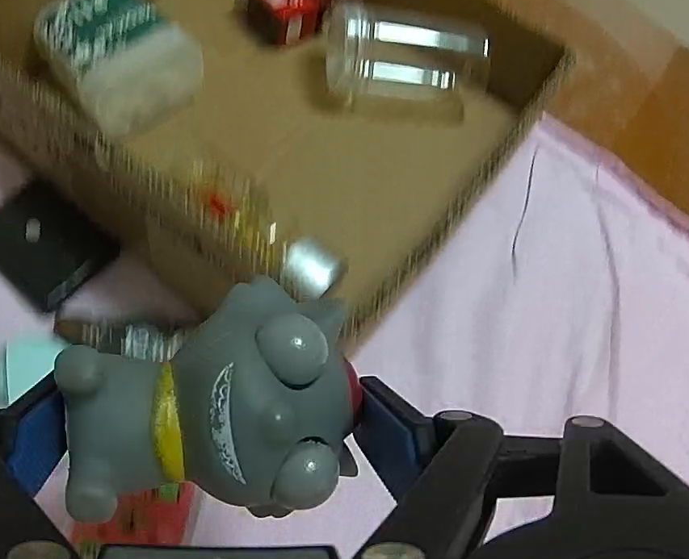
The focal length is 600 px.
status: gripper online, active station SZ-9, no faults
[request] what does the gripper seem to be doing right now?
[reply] It's holding a toy figure near an open box, probably to put it in or having just taken it out.
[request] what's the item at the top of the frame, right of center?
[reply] A clear, empty-looking jar on its side
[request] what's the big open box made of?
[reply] It looks like corrugated cardboard.
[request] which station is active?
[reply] SZ-9
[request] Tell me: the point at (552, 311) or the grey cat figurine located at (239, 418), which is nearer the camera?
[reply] grey cat figurine located at (239, 418)
